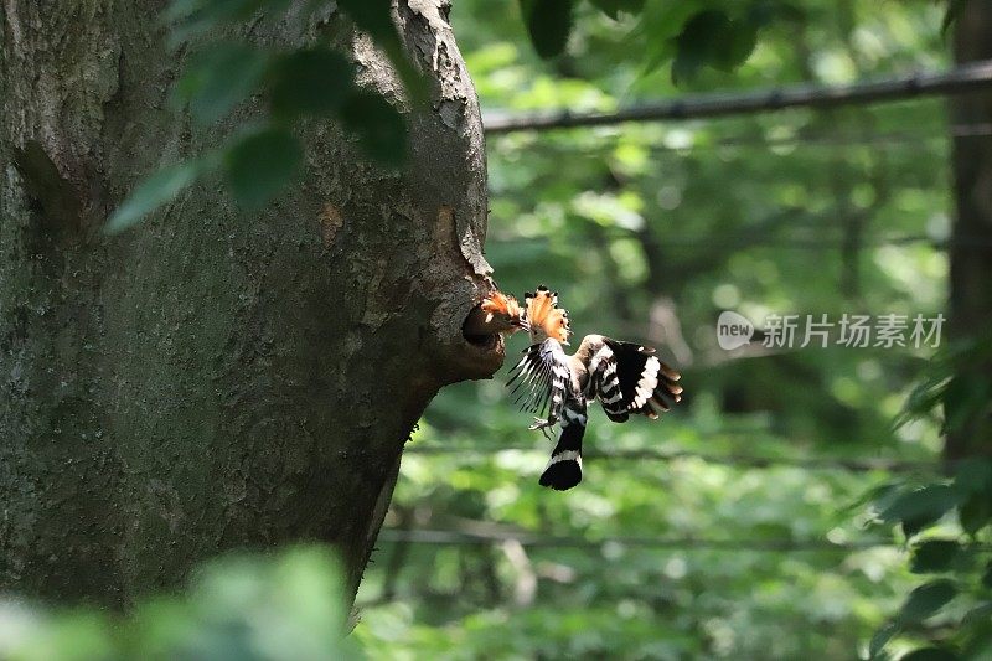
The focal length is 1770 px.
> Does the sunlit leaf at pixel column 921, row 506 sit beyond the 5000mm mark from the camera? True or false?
False
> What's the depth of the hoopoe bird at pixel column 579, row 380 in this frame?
205.2cm
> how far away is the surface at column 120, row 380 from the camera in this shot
196.9cm
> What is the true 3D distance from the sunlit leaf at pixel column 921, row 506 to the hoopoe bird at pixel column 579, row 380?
42.2cm
